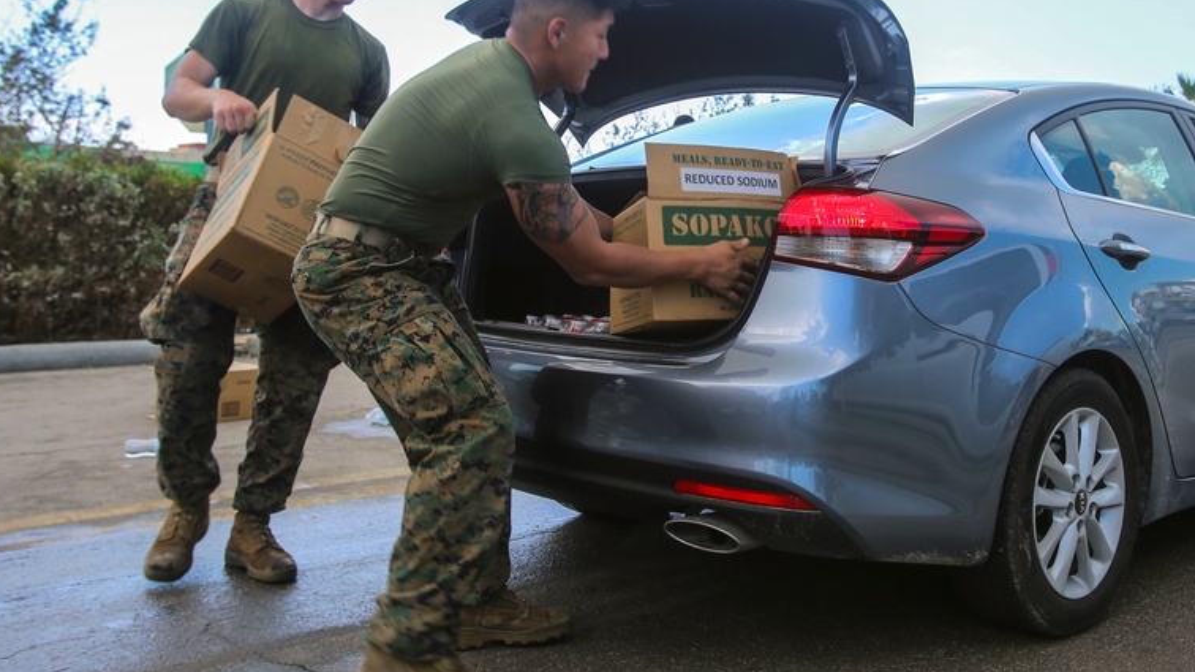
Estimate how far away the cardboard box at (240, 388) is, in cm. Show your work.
Edges: (241, 362), (233, 421)
Real size ≈ 31.9 cm
Size in the image = sqrt((241 - 233)^2 + (421 - 362)^2) = 60 px
Focal length ≈ 1190 px
Distance from the camera = focal length * real size / size in the image = 1190 * 31.9 / 60 = 632.7 cm
